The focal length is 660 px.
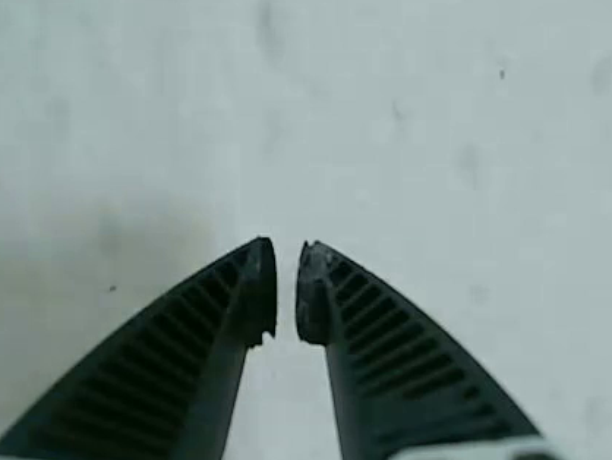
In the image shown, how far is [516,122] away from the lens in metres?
0.18

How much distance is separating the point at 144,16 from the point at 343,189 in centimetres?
6.2

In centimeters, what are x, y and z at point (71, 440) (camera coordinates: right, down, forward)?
(-2.9, 2.6, 8.6)

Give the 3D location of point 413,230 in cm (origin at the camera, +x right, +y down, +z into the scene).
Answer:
(2.7, 0.0, 17.0)

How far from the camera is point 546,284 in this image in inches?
7.24

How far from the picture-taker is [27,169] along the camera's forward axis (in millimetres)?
138

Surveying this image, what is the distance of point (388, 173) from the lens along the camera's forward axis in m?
0.17

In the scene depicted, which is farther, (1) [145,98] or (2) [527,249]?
(2) [527,249]

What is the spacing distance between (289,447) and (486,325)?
60 millimetres

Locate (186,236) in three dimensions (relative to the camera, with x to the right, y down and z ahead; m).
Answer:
(-0.027, 0.001, 0.149)

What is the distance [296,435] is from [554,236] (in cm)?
8.9

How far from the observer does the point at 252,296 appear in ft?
0.39

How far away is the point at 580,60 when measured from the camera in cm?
19.3

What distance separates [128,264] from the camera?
0.474ft

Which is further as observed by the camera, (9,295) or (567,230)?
(567,230)

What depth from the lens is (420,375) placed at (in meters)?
0.10

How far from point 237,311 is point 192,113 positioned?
0.185 ft

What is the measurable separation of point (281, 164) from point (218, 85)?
2.4 cm

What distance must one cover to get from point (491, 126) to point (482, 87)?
0.01 meters

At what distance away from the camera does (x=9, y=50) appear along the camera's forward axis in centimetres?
13.8
